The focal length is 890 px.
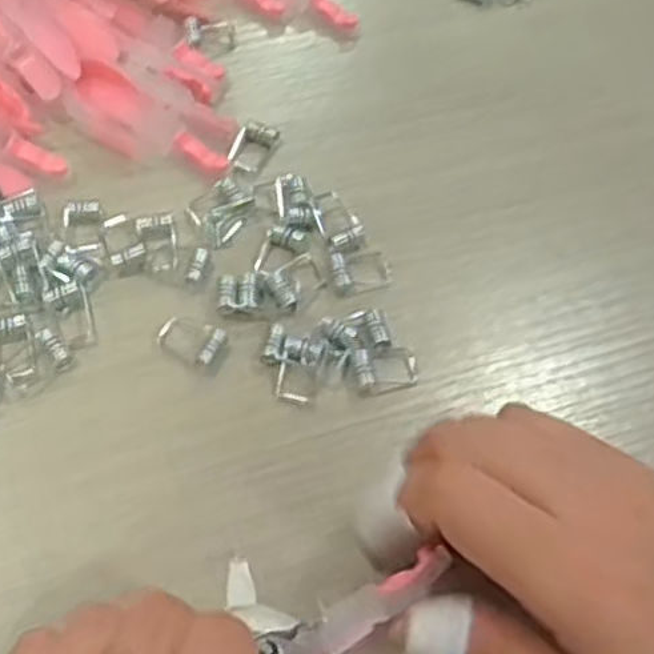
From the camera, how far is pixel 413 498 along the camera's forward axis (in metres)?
0.24

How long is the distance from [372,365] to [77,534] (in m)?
0.11

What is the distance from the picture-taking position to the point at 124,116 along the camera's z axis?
0.34 meters

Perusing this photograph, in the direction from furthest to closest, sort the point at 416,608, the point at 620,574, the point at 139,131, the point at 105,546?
the point at 139,131 > the point at 105,546 > the point at 416,608 > the point at 620,574

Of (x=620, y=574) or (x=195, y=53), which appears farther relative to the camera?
(x=195, y=53)

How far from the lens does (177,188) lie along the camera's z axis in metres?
0.34

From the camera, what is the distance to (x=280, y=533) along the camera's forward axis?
28.1 cm

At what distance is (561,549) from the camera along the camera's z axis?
0.747 feet

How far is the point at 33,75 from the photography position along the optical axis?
0.34 metres

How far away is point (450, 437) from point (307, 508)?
0.183 ft

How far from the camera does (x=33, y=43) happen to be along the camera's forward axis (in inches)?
13.28

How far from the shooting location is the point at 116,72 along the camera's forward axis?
13.65 inches

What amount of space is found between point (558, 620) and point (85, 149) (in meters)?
0.23

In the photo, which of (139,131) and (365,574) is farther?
(139,131)

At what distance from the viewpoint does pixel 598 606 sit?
0.742ft

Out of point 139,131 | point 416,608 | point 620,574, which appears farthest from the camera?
point 139,131

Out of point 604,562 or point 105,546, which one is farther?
point 105,546

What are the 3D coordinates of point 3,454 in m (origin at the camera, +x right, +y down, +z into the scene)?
(-0.106, 0.042, 0.281)

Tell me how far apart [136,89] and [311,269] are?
0.10m

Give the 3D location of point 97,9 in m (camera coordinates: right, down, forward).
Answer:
(-0.096, -0.133, 0.354)

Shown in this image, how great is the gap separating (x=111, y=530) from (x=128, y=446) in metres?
0.03

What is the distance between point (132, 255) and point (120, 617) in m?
0.13

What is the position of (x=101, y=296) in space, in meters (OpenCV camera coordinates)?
(-0.081, -0.011, 0.310)
